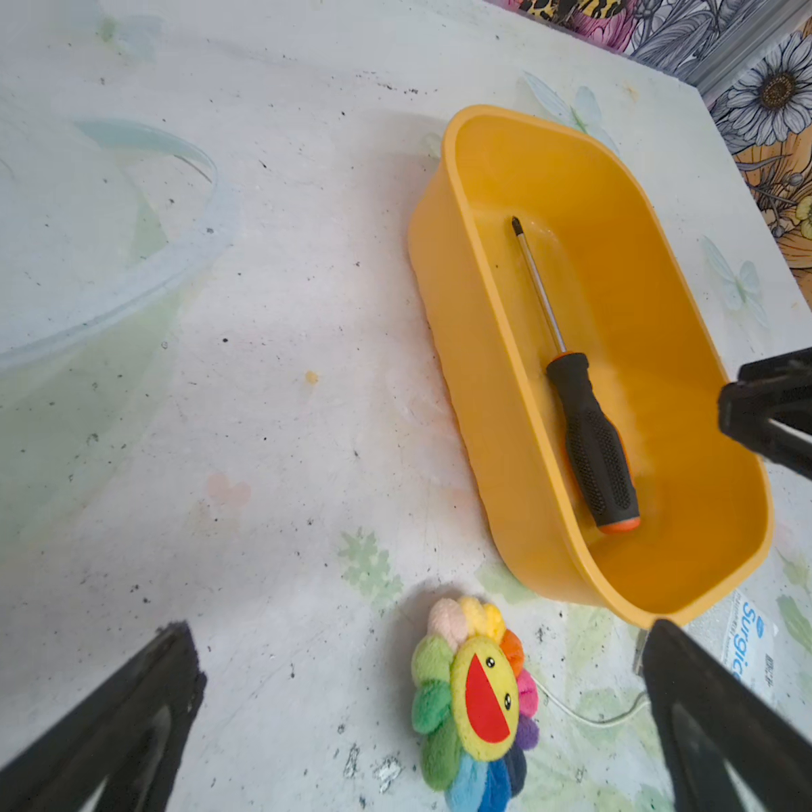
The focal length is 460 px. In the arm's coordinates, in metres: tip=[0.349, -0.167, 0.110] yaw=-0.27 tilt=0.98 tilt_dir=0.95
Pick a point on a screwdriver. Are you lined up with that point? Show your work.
Screwdriver: pixel (595, 446)
Where the gripper would land, going straight down: (299, 640)
Error right in the picture ~ 0.154 m
Error up in the picture ~ 0.090 m
Picture right, in the arm's axes = (cos(yaw), sin(yaw)) = (cos(-0.27), sin(-0.27)) = (0.964, -0.267)
Picture up, in the arm's axes = (-sin(yaw), cos(yaw)) = (0.267, 0.964)
Move = error right * picture right + error up * picture up = 0.154 * (0.964, -0.267) + 0.090 * (0.267, 0.964) = (0.172, 0.046) m
Target = tip + move = (0.349, -0.167) + (0.172, 0.046) = (0.521, -0.121) m
Distance to move = sqrt(0.172**2 + 0.046**2) = 0.178 m
Lined up (within 0.02 m)? 0.178 >= 0.02, so no
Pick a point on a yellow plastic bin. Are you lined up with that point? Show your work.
Yellow plastic bin: pixel (522, 167)
Where the gripper would land, going straight down: (299, 640)
Error right in the picture ~ 0.106 m
Error up in the picture ~ 0.257 m
Picture right, in the arm's axes = (cos(yaw), sin(yaw)) = (cos(-0.27), sin(-0.27)) = (0.964, -0.267)
Picture up, in the arm's axes = (-sin(yaw), cos(yaw)) = (0.267, 0.964)
Move = error right * picture right + error up * picture up = 0.106 * (0.964, -0.267) + 0.257 * (0.267, 0.964) = (0.171, 0.219) m
Target = tip + move = (0.349, -0.167) + (0.171, 0.219) = (0.520, 0.052) m
Distance to move = sqrt(0.171**2 + 0.219**2) = 0.278 m
Lined up (within 0.02 m)? 0.278 >= 0.02, so no
